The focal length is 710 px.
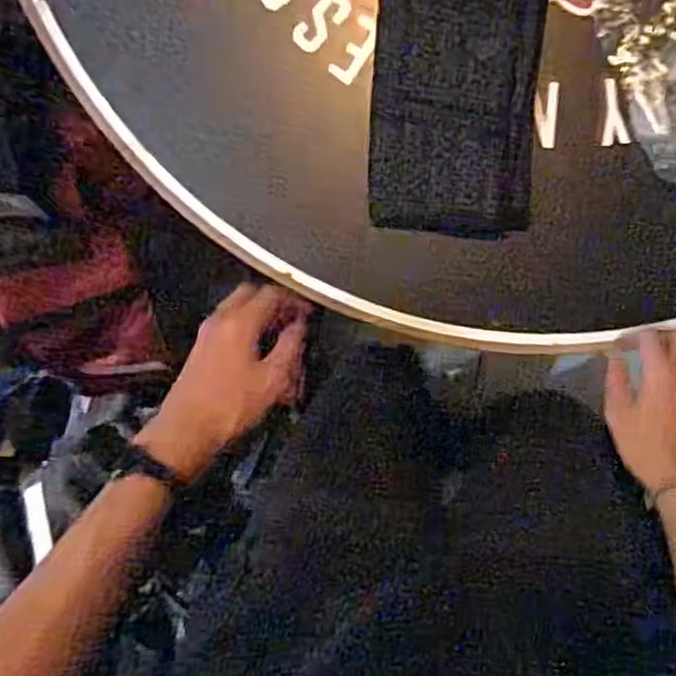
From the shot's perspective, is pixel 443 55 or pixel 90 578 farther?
pixel 443 55

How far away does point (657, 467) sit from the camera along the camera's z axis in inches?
19.30

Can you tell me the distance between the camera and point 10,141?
0.814m

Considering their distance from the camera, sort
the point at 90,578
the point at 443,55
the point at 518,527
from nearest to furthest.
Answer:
the point at 90,578
the point at 518,527
the point at 443,55

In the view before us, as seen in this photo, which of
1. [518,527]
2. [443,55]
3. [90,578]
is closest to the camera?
[90,578]

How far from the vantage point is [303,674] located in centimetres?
44.1

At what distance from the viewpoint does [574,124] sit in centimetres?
60.3

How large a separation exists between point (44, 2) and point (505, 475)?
559 millimetres

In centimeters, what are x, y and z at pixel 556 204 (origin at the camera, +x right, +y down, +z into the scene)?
(19.7, -11.9, 61.0)

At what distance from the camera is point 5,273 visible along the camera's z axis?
2.744ft

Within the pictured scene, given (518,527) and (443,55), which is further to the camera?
(443,55)

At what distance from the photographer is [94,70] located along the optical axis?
2.221ft

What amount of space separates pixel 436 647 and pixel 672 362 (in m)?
0.274

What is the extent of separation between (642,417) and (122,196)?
0.608 metres

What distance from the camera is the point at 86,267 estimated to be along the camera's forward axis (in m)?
0.860

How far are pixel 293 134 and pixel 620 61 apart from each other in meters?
0.296

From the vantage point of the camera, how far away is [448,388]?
548 mm

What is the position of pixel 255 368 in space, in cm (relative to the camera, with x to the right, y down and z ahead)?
(-5.3, 2.2, 52.8)

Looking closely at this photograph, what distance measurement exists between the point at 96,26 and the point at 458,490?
19.84 inches

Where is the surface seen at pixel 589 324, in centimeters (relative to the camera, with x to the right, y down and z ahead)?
(22.8, -1.2, 61.1)

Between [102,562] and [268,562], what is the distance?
9.3 centimetres

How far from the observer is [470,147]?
611mm

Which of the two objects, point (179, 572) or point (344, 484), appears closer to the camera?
point (179, 572)
